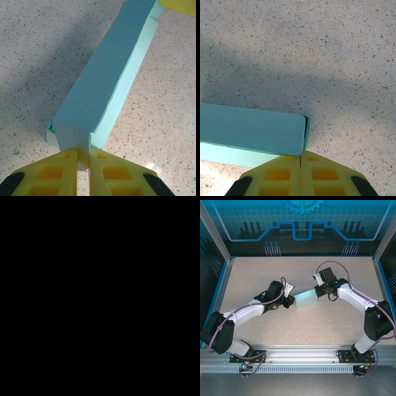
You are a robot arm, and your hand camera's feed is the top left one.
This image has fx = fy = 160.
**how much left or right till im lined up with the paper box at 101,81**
Right: 1.1 cm.

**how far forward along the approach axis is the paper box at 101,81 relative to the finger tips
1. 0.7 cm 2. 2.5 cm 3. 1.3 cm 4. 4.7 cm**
2.

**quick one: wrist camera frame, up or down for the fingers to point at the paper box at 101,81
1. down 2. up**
2.

